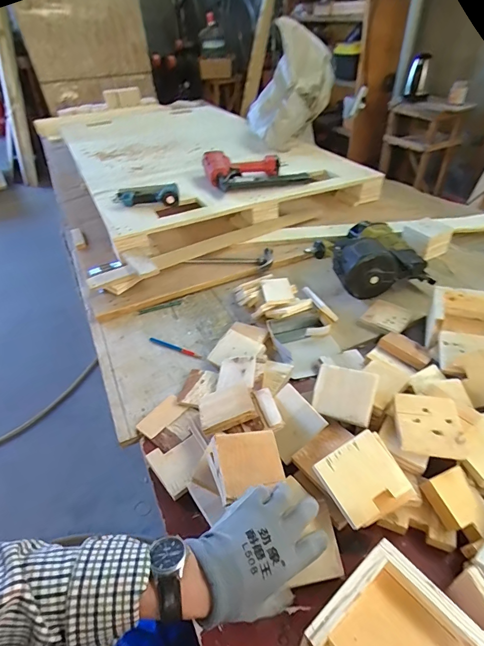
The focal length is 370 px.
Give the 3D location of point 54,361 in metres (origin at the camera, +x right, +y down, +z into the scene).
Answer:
(-1.036, 0.214, 2.039)

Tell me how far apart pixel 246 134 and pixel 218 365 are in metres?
1.312

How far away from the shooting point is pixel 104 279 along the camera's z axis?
90.4 centimetres

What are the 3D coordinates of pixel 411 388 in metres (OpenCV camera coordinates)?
(0.278, 0.107, 0.604)

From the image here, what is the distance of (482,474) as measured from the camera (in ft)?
1.594

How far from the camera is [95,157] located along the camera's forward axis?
154.1 cm

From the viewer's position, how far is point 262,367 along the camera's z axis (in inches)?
26.25

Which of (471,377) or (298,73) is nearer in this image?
(471,377)

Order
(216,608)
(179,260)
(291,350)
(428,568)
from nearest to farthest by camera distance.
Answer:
(216,608)
(428,568)
(291,350)
(179,260)

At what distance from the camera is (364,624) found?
363mm

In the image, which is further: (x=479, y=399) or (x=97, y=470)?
(x=97, y=470)

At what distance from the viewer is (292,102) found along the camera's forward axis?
4.725 feet

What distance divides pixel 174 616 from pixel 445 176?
2748 millimetres

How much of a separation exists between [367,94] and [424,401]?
8.280ft

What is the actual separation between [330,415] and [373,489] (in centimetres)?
13.2

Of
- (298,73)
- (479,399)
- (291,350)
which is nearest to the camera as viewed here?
(479,399)

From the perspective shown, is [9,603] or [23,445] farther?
[23,445]

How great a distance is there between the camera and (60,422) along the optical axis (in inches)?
52.59

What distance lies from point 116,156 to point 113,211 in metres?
0.450

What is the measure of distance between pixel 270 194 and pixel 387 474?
2.942 feet

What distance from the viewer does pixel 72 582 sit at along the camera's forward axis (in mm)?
321

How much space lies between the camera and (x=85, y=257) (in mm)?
1109

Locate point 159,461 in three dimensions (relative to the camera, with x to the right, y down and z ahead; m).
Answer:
(-0.128, 0.216, 0.574)
